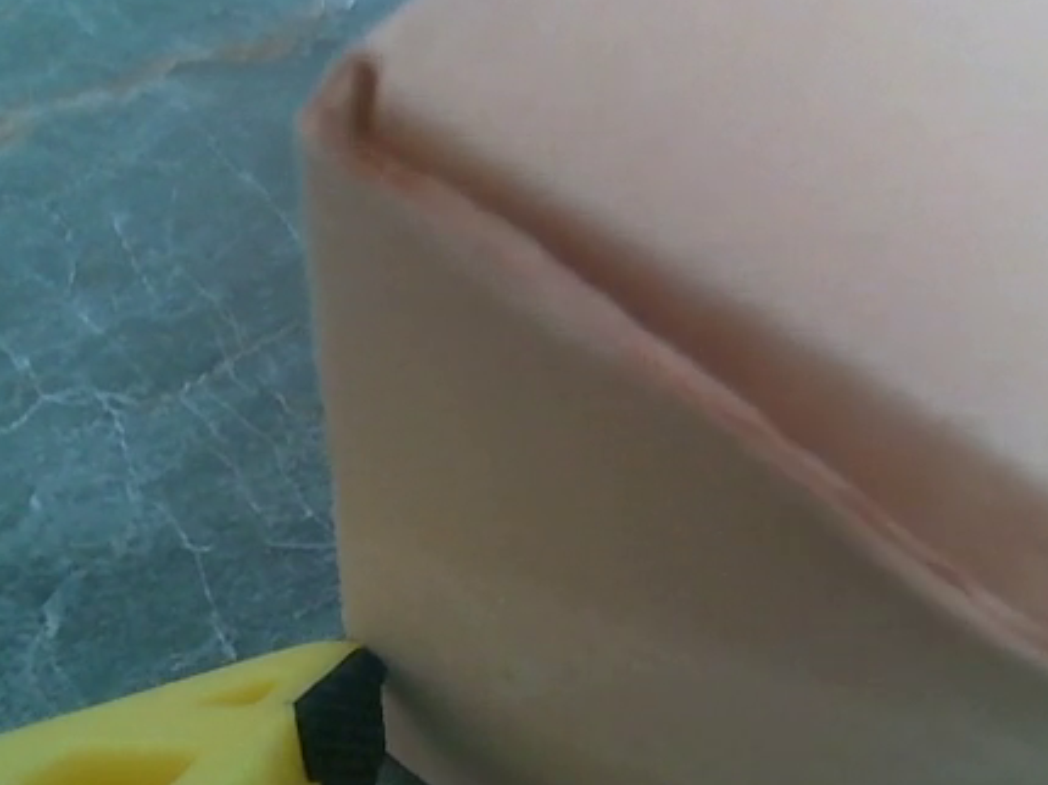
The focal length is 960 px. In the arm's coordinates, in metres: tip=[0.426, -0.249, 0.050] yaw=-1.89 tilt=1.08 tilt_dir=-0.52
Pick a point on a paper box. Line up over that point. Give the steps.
Paper box: pixel (800, 359)
Spot straight below the gripper: (653, 688)
Offset right in the image ≈ -0.011 m (measured in the arm's xy plane; from this camera angle, the point appears right of the landing spot)
Offset up in the image ≈ 0.002 m
Image right, in the arm's axes = (cos(yaw), sin(yaw)) = (cos(-1.89), sin(-1.89)) = (-0.314, -0.949)
Image up, in the arm's axes = (-sin(yaw), cos(yaw)) = (0.949, -0.314)
Move = offset right × image right + offset up × image up = -0.011 × (-0.314, -0.949) + 0.002 × (0.949, -0.314) = (0.005, 0.010) m
Target = tip + move = (0.426, -0.249) + (0.005, 0.010) = (0.431, -0.239) m
Distance to move = √(0.005² + 0.010²) = 0.011 m
Lined up before the move (within 0.02 m)? 0.011 < 0.02, so yes
